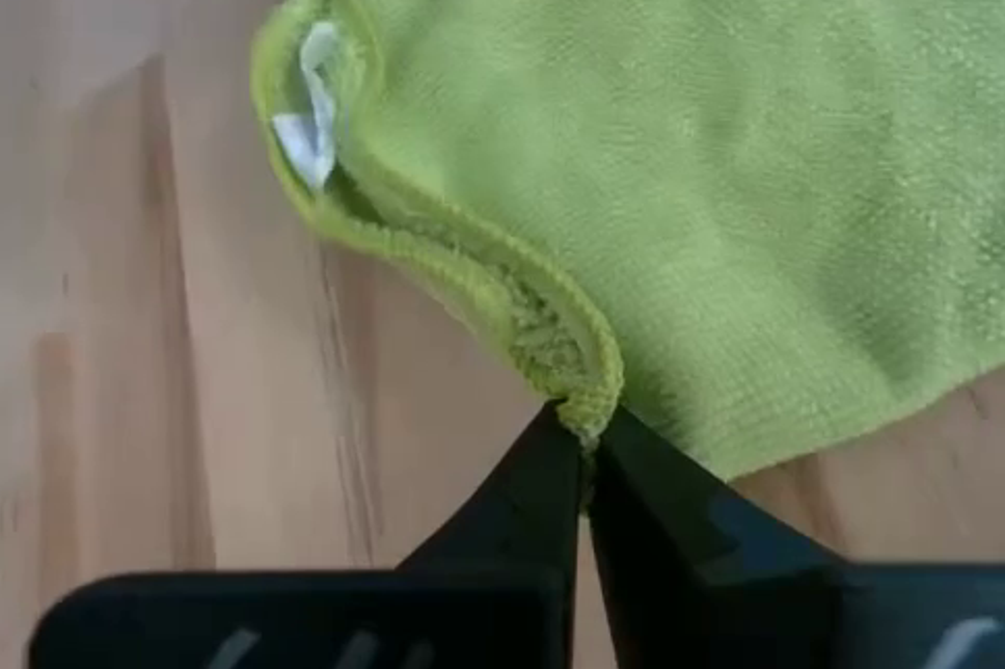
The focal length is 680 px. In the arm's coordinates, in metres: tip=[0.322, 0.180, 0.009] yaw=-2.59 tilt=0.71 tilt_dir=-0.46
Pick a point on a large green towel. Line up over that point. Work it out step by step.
Large green towel: pixel (767, 167)
Going straight down, the gripper lands at: (609, 434)
Gap right in the image ≈ 0.032 m
Gap up in the image ≈ 0.047 m
Image right, in the arm's axes = (cos(yaw), sin(yaw)) = (cos(-2.59), sin(-2.59)) = (-0.852, -0.524)
Image up, in the arm's axes = (-sin(yaw), cos(yaw)) = (0.524, -0.852)
Move = gap right · image right + gap up · image up = 0.032 · (-0.852, -0.524) + 0.047 · (0.524, -0.852) = (-0.003, -0.057) m
Target = tip + move = (0.322, 0.180) + (-0.003, -0.057) = (0.319, 0.123) m
Length of the move = √((-0.003)² + (-0.057)²) = 0.057 m
Lined up already (within 0.02 m)? 0.057 ≥ 0.02, so no
